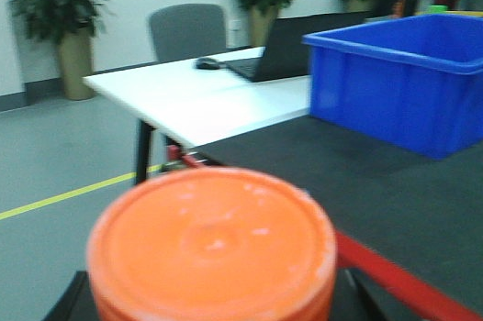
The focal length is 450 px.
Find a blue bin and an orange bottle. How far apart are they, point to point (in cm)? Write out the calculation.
Blue bin: at (413, 81), depth ≈ 84.6 cm
Orange bottle: at (211, 283), depth ≈ 8.0 cm
Offset in the image plane ≈ 42.3 cm
Depth offset = 84.6 - 8.0 = 76.6 cm
Straight-line distance = sqrt(offset in the image plane^2 + depth offset^2) = sqrt(42.3^2 + 76.6^2) = 87.5 cm
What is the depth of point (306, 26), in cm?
139.2
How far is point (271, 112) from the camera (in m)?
1.176
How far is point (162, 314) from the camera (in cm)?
7.5
